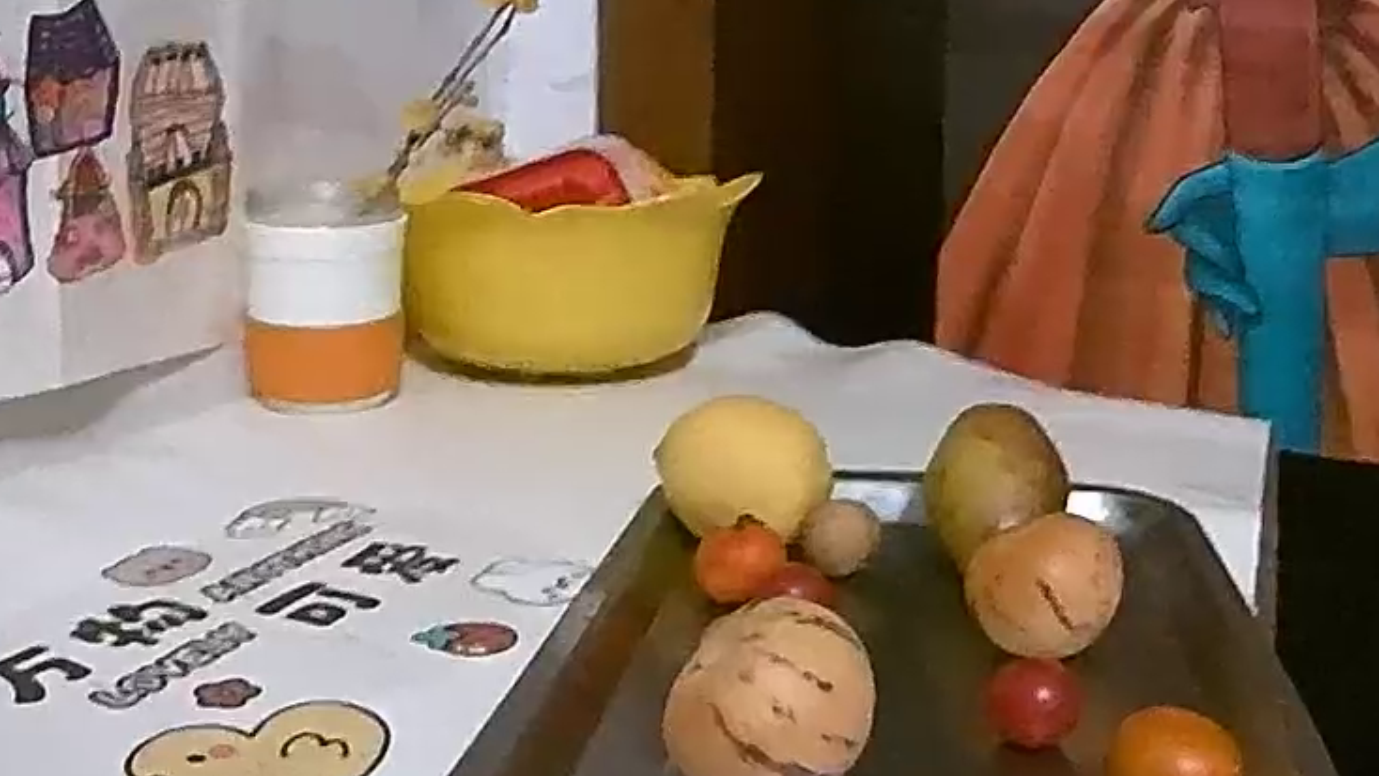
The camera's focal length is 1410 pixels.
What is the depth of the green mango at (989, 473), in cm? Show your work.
True size ≈ 5.1 cm
Edges: (924, 513), (1050, 438)
Apparent size = √((1050 − 924)² + (513 − 438)²) = 147 px
Depth = focal length × true size ÷ apparent size = 1410 × 5.1 ÷ 147 = 48.9 cm
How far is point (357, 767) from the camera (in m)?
0.35
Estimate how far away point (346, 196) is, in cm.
68.7
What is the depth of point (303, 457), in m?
0.61
